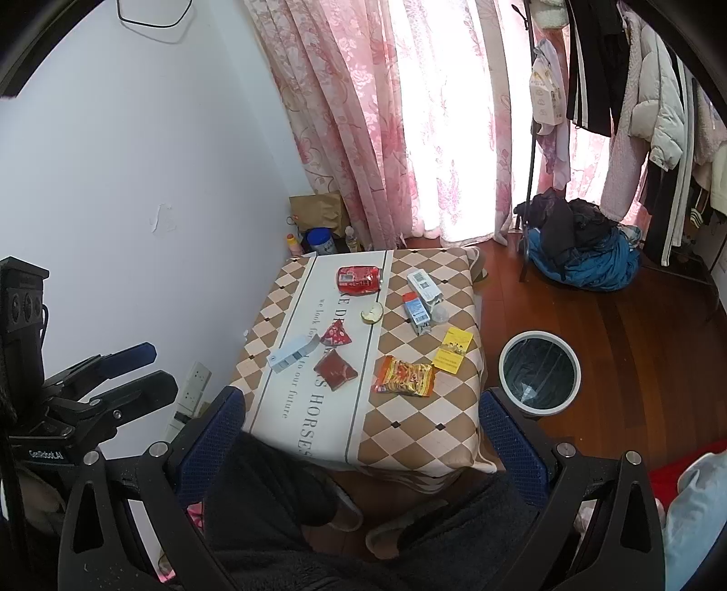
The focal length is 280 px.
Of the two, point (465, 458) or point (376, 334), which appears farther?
point (376, 334)

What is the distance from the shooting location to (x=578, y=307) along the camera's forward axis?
0.942 metres

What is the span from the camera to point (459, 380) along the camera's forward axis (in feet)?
1.624

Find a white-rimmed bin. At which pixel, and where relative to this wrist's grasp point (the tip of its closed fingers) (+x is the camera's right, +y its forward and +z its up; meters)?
[540,374], offset (0.568, 0.615, -0.172)

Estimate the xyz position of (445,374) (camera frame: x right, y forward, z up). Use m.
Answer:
(0.161, 0.511, -0.126)

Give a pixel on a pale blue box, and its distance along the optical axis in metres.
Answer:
[291, 355], 0.596 metres

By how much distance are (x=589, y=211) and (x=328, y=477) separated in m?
1.418

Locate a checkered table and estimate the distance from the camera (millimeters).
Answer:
[409,437], 453 millimeters

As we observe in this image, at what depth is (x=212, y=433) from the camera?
3.18 inches

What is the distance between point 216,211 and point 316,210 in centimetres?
57.0

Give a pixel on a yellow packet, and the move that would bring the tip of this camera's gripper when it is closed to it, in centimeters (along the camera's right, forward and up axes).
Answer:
(452, 350), offset (18.0, 40.0, -4.6)

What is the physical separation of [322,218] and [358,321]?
916 mm

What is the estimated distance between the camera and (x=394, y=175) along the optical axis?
112.2 centimetres

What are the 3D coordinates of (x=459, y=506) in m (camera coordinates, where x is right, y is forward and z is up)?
(0.161, 0.357, -0.325)

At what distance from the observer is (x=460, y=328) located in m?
0.567

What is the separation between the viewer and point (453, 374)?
0.506 meters

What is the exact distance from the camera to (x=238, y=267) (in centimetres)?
108.7

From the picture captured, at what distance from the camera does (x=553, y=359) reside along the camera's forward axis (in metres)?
0.672

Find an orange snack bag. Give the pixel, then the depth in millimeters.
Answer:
[403,375], 520 millimeters

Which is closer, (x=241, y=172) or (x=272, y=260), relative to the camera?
(x=241, y=172)

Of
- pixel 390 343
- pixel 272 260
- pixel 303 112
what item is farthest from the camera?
pixel 272 260

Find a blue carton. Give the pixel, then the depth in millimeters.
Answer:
[417,313], 562 millimeters

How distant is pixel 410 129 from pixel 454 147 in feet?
0.621
